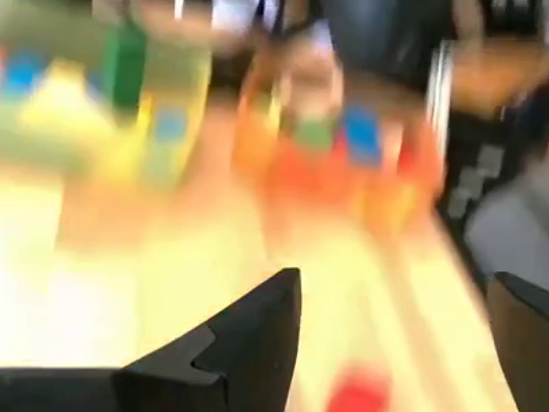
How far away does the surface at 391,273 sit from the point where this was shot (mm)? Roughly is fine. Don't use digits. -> three hundred seventy millimetres
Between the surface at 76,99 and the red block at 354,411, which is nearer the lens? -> the red block at 354,411
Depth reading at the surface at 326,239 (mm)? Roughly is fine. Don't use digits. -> three hundred seventy-six millimetres
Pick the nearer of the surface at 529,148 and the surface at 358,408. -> the surface at 358,408
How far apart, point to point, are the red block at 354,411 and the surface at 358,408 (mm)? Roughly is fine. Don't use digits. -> three millimetres
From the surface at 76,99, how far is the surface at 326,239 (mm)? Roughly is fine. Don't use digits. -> two hundred twenty-three millimetres
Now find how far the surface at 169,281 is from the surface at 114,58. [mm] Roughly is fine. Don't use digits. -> one hundred fifty-eight millimetres
